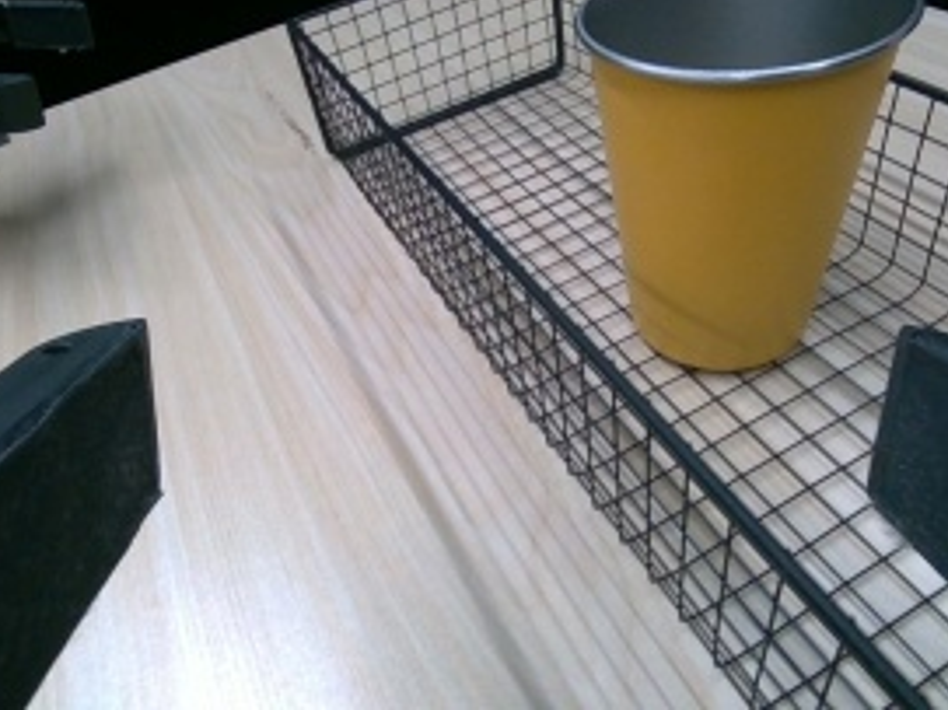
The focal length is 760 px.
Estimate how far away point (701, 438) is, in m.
0.236
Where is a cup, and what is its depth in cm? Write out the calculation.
Location: (739, 169)
Opposite edges: (597, 94), (853, 188)
Apparent size = √((853 − 597)² + (188 − 94)²) = 273 px
Physical size ≈ 7.4 cm
Depth = focal length × physical size / apparent size = 760 × 7.4 / 273 = 20.6 cm
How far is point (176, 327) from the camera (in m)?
0.328
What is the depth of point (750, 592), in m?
0.200
